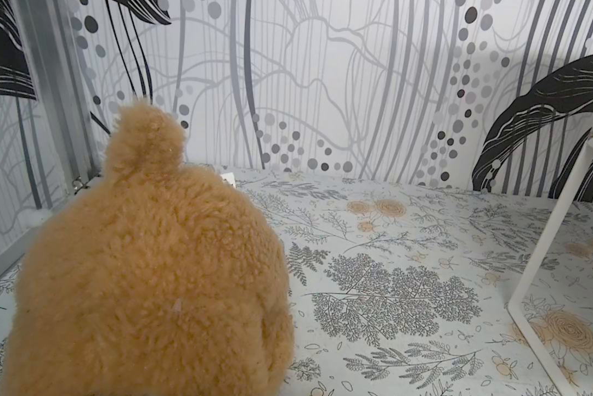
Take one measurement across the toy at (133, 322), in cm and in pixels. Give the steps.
Real size ≈ 13.7 cm
Edges: (15, 315), (292, 333)
Size in pixels = √((292 - 15)² + (333 - 315)²) = 278 px
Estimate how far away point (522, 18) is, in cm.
43.9
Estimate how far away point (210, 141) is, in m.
0.491
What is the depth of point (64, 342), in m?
0.136
